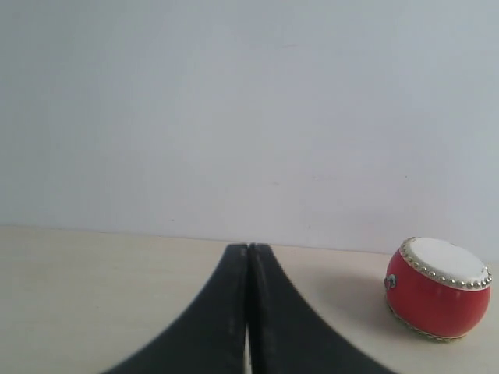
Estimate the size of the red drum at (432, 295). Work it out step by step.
Real span ≈ 13.9 cm
Edge pixels: (416, 329), (457, 247)
Apparent span = sqrt((457 - 416)^2 + (329 - 247)^2) = 92 px
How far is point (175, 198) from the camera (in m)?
0.68
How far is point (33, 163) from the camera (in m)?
0.64
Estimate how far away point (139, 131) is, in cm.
62.8
